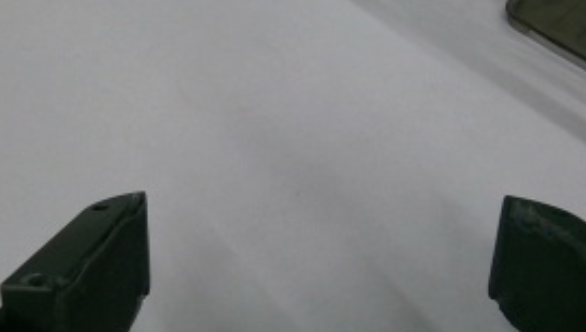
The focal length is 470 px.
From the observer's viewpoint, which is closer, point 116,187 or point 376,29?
point 116,187

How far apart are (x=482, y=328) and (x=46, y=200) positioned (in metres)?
0.13

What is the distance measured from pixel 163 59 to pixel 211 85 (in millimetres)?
24

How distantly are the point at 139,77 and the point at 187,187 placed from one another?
5.4cm

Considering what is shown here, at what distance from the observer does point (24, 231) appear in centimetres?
13.3

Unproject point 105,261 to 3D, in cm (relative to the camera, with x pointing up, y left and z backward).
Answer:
(-1.5, 2.9, -7.1)

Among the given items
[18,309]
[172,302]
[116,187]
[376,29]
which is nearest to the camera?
[18,309]

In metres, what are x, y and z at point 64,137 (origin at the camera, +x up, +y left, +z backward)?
(0.009, 0.076, -0.154)

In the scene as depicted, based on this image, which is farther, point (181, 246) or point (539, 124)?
point (539, 124)

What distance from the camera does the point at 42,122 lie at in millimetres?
158

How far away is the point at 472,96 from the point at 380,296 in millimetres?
81

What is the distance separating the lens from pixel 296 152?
150mm

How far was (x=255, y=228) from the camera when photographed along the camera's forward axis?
0.13m

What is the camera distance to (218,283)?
0.407 ft

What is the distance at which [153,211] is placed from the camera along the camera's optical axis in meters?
0.14

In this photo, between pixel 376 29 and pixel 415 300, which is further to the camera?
pixel 376 29

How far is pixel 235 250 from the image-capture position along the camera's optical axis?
0.13 meters

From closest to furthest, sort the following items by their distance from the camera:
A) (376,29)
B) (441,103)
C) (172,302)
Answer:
(172,302), (441,103), (376,29)

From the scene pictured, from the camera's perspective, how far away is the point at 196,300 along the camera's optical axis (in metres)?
0.12

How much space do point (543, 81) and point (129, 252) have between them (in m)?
0.15

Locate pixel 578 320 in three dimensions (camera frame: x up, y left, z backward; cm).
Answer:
(-2.4, -4.4, -7.3)

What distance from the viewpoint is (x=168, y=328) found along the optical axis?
4.60 inches

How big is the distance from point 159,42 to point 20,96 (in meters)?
0.05
